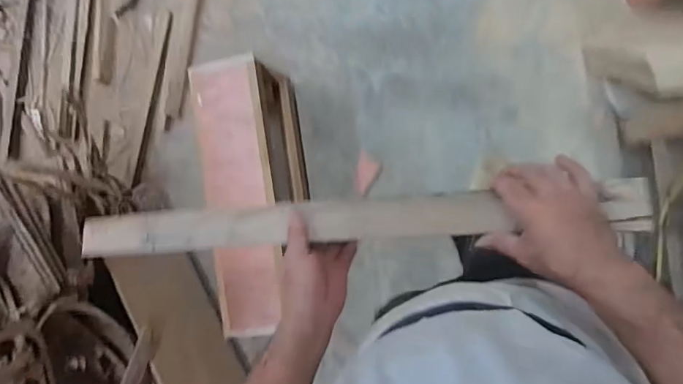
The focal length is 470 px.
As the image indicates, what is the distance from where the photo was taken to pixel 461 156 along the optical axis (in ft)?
4.386

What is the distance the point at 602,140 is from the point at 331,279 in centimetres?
99.1

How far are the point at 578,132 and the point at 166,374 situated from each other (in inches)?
50.28

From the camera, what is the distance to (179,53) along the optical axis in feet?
5.103

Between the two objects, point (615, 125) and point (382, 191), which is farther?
point (382, 191)

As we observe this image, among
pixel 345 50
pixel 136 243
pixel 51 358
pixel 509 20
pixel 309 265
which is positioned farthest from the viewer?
pixel 345 50

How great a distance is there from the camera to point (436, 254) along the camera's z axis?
4.334 ft

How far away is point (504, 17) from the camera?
129.0 centimetres

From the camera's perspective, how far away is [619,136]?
1206 millimetres

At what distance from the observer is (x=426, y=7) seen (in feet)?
4.417

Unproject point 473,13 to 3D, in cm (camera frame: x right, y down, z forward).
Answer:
(37.3, -50.4, 130.3)

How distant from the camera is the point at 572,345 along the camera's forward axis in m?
0.344

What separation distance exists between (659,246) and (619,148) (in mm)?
287

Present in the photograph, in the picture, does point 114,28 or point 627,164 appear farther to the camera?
point 114,28

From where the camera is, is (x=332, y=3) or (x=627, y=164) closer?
(x=627, y=164)

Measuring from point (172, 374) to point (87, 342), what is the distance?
280mm

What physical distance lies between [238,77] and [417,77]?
52.4cm

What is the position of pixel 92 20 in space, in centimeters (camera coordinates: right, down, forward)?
(-86.3, -59.5, 161.2)

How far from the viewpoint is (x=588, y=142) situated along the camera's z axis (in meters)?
1.235

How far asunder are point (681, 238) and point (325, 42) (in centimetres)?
105.4

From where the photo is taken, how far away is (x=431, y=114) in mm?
1351

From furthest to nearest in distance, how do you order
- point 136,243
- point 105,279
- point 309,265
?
point 105,279, point 136,243, point 309,265

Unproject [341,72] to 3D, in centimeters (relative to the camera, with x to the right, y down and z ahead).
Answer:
(-0.1, -36.7, 142.6)
